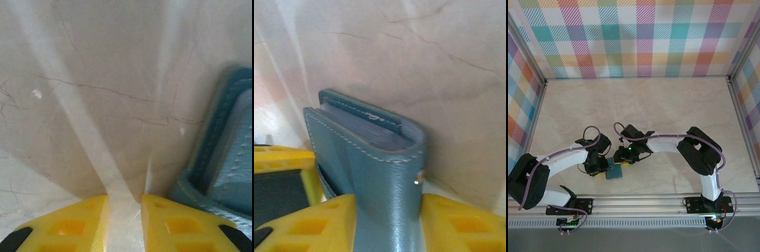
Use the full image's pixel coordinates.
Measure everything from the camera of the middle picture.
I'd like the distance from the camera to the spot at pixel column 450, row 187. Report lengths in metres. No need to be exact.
0.09 metres
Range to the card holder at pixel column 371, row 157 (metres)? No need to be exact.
0.07 metres
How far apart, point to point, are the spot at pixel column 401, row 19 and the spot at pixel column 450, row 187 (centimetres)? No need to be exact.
7 centimetres
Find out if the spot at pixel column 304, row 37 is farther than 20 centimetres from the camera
no
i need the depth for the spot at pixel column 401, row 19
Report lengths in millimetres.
70 millimetres
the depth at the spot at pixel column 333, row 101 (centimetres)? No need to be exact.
11 centimetres
